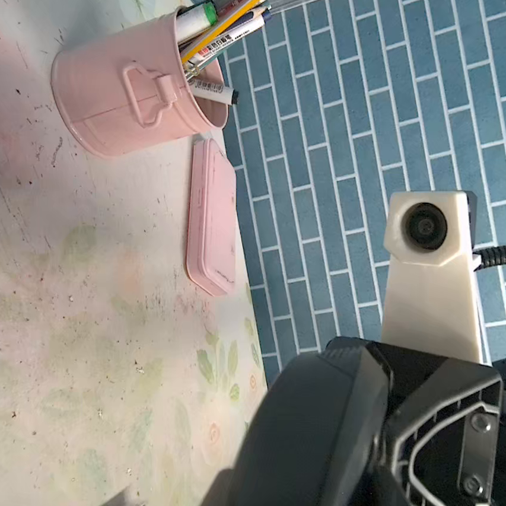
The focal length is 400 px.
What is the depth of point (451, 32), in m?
0.641
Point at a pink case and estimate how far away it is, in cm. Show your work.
Position in the image: (210, 254)
Opposite edges: (210, 293), (213, 140)
Span in the image = √((213 − 210)² + (293 − 140)²) = 153 px
Real span ≈ 19.6 cm
Distance from the camera = focal length × real span ÷ span in the image = 400 × 19.6 ÷ 153 = 51.2 cm
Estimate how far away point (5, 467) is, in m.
0.241
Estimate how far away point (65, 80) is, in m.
0.317
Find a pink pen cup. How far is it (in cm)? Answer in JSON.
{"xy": [127, 104], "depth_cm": 31.5}
